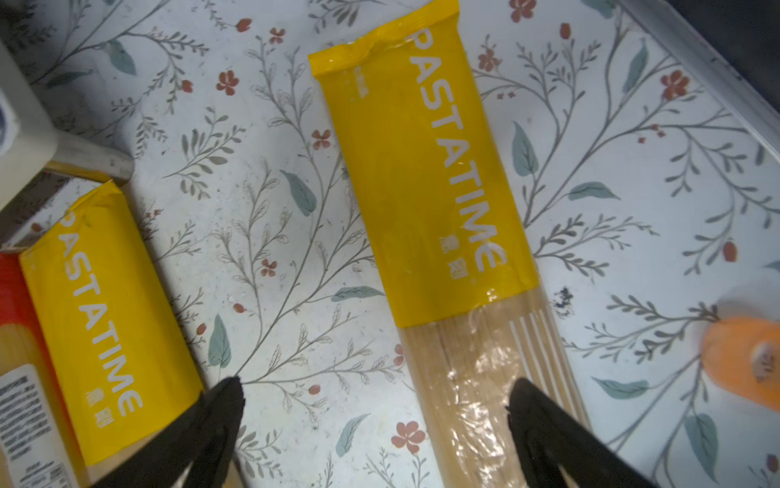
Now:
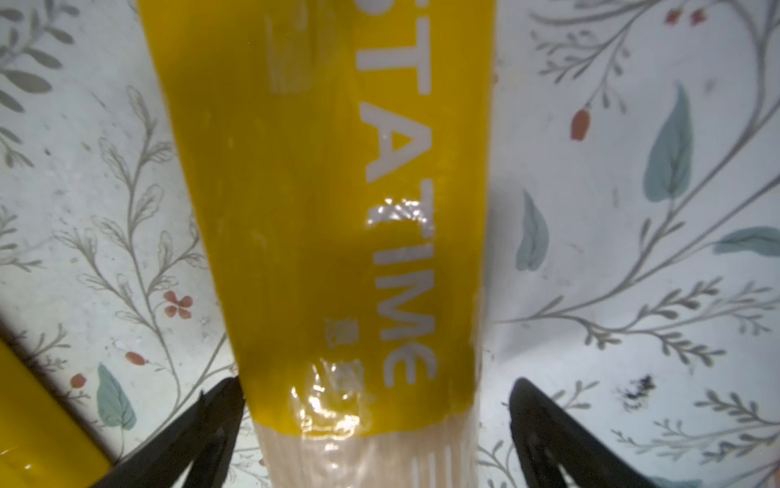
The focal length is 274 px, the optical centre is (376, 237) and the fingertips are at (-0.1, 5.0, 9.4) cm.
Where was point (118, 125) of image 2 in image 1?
[253, 174]
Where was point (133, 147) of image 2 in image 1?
[258, 183]
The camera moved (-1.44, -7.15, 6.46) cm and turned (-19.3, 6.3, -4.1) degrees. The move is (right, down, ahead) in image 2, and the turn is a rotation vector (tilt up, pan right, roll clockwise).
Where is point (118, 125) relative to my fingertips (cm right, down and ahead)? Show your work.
Match in image 1: (253, 174)
Lens distortion: small
Corrected for the turn = (253, 174) rotated by (19.3, -6.3, 4.1) degrees = (200, 43)
Shift in x = 200 - 118 = 82 px
Pixels from centre = 200 - 376 = -176 px
Depth = (focal length · move right - pixels from centre · move ahead) / shift = (274 · (-1.44) - (-176) · 6.46) / 82 = (-394.56 - (-1136.96)) / 82 = 742.4 / 82 = 9.1 cm
Right of the camera ≈ -8.6 cm
Down from the camera ≈ -3.5 cm
From the fingertips = (right, down, depth) - fingertips = (-8.6, -3.5, 9.1) - (-0.1, 5.0, 9.4) = (-8.5, -8.5, -0.3) cm
Would the fingertips close on that exact spot? no
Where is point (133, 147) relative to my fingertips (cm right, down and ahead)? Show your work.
Match in image 1: (258, 183)
Lens distortion: small
Corrected for the turn = (258, 183) rotated by (19.3, -6.3, 4.1) degrees = (208, 57)
Shift in y = 57 - 147 = -90 px
Pixels from centre = 57 - 237 = -180 px
Depth = (focal length · move down - pixels from centre · move ahead) / shift = (274 · (-7.15) - (-180) · 6.46) / (-90) = (-1959.1 - (-1162.8)) / (-90) = -796.3 / (-90) = 8.8 cm
Right of the camera = (x - centre x) · depth / focal length = (133 - 376) · 8.8 / 274 = -7.8 cm
Down from the camera = (y - centre y) · depth / focal length = (147 - 237) · 8.8 / 274 = -2.9 cm
From the fingertips = (right, down, depth) - fingertips = (-7.8, -2.9, 8.8) - (-0.1, 5.0, 9.4) = (-7.7, -7.9, -0.6) cm
Would the fingertips close on that exact spot? no
